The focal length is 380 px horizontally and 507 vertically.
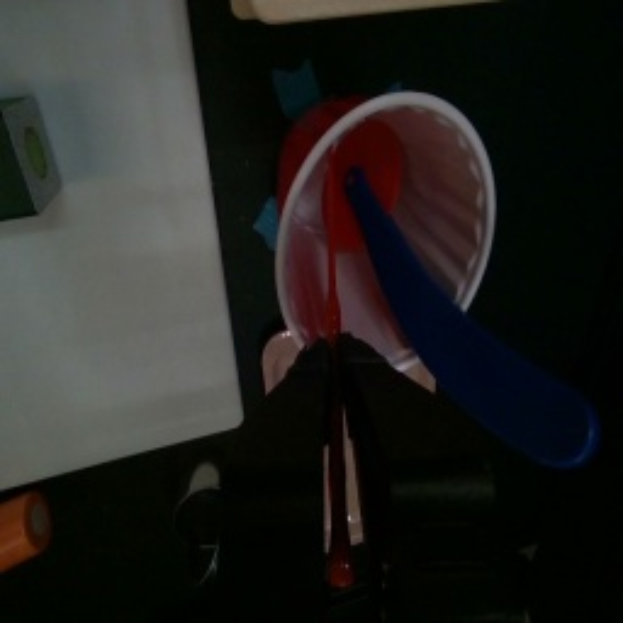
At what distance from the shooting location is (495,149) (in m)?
0.293

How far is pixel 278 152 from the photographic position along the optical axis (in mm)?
255

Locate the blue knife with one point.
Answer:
[463, 329]

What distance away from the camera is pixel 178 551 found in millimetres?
382

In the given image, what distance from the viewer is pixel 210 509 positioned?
1.157 feet

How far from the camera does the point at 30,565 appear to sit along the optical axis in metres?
0.342

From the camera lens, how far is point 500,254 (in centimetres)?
33.4

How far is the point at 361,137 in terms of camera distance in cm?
24.5

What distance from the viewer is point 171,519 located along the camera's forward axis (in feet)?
1.188
